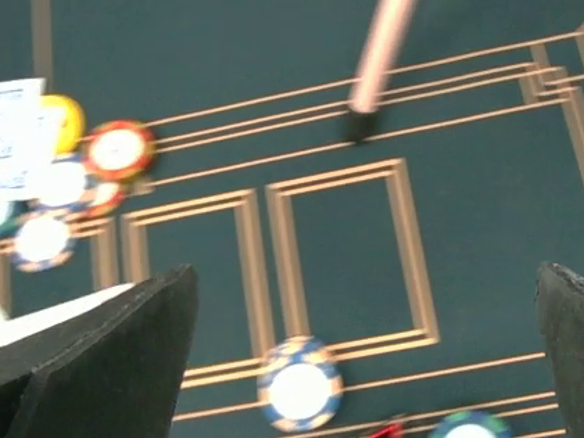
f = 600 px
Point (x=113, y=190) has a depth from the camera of 38.6 centimeters.
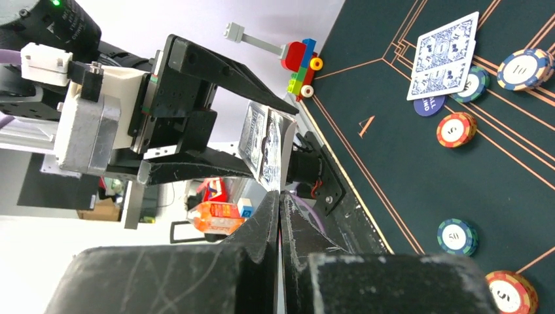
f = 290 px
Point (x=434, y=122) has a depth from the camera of 37.1 centimeters.
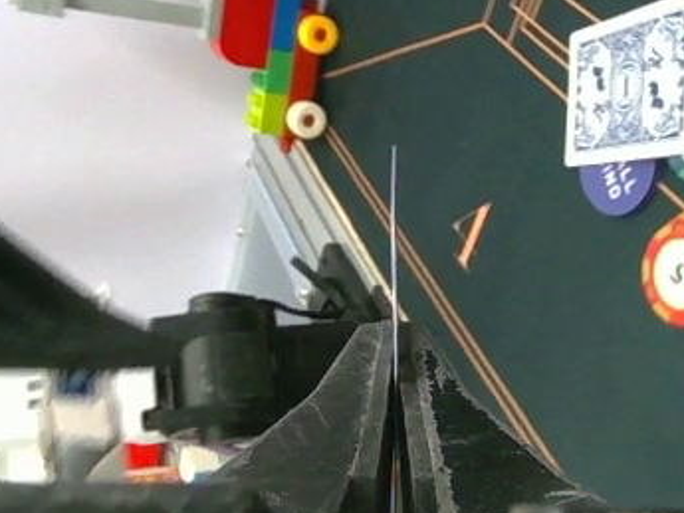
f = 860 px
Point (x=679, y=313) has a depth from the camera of 32.1 centimeters.
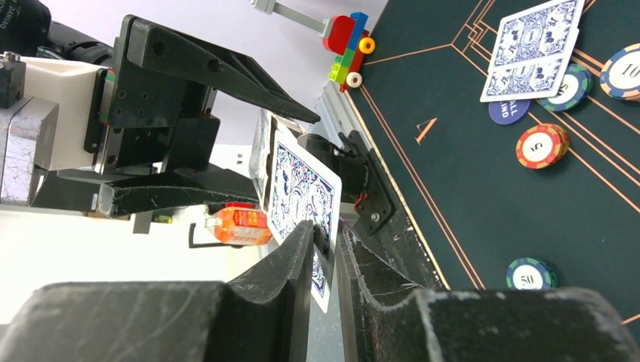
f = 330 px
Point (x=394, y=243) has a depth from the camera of 47.9 centimeters.
